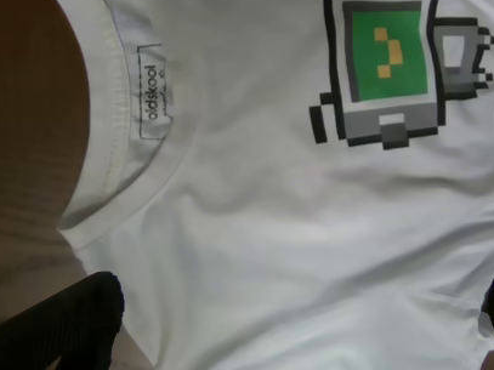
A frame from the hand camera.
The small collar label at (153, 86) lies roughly 182 millimetres from the fingertips.
